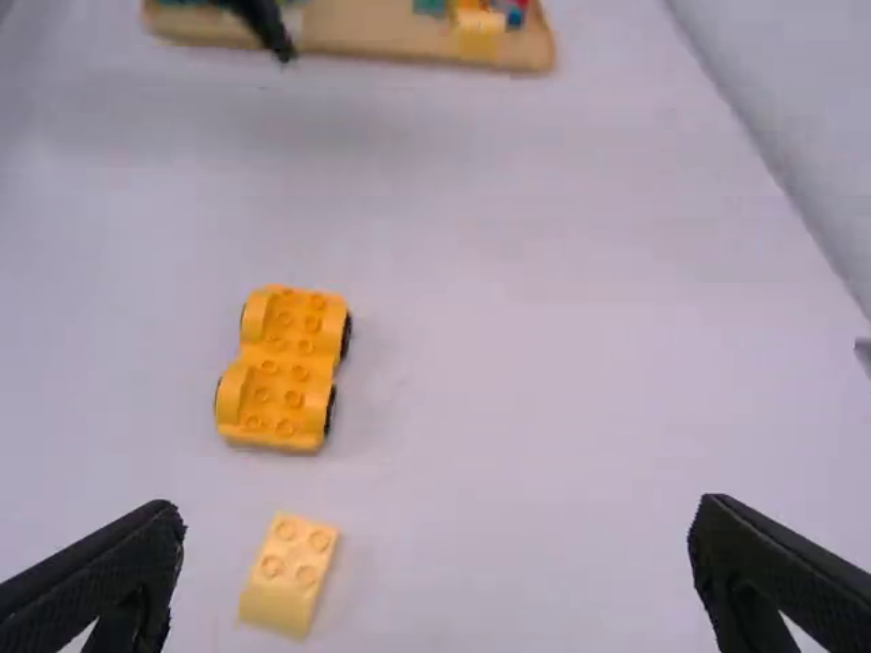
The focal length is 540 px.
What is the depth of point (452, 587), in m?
0.268
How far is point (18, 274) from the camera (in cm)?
31.6
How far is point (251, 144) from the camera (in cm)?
39.5
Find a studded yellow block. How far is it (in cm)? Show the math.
Pixel: (279, 597)
Endpoints: (255, 564), (321, 584)
Size in the image = sqrt((321 - 255)^2 + (584 - 564)^2) = 69 px
Actual size: about 3.1 cm
Depth = focal length * actual size / size in the image = 540 * 3.1 / 69 = 24.3 cm
